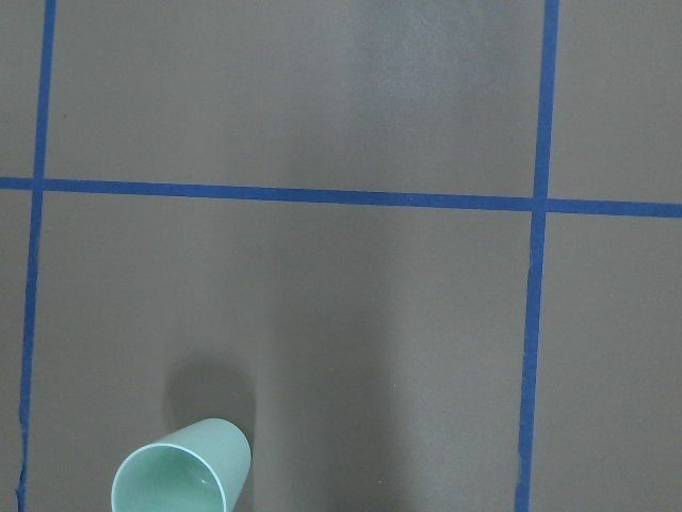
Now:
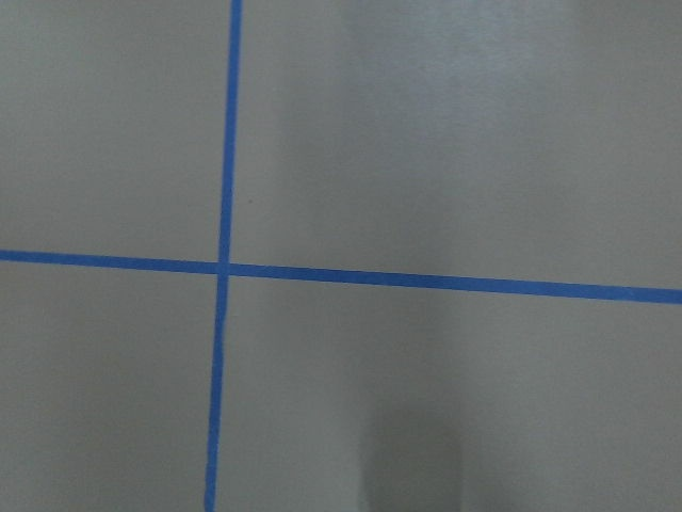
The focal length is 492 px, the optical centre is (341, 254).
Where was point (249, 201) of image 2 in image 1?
[63, 117]
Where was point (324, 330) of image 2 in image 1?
[132, 242]
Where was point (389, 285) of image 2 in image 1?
[192, 197]
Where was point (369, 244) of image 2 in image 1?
[174, 158]
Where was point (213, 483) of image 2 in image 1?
[28, 395]
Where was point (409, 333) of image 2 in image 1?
[211, 243]
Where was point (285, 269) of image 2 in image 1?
[95, 183]
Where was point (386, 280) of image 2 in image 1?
[190, 192]
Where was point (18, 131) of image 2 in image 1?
out of view
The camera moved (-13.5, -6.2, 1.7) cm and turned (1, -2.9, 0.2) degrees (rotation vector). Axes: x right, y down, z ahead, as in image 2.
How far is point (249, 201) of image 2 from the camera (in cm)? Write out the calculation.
Match in image 1: (63, 117)
Lens distortion: small
With the camera's turn undone = (63, 117) rotated by (-1, 2.9, -0.2) degrees = (96, 131)
Parallax in x = 96 - 249 = -153 px
Pixels from centre = 96 - 341 = -245 px
Depth = (focal length * move right - pixels from centre * move ahead) / parallax = (492 * (-13.5) - (-245) * 1.7) / (-153) = (-6642 - (-416.5)) / (-153) = -6225.5 / (-153) = 40.7 cm
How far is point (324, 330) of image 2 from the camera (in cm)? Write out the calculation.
Match in image 1: (132, 242)
Lens distortion: small
With the camera's turn undone = (132, 242) rotated by (-1, 2.9, -0.2) degrees = (161, 251)
Parallax in x = 161 - 324 = -163 px
Pixels from centre = 161 - 341 = -180 px
Depth = (focal length * move right - pixels from centre * move ahead) / parallax = (492 * (-13.5) - (-180) * 1.7) / (-163) = (-6642 - (-306)) / (-163) = -6336 / (-163) = 38.9 cm
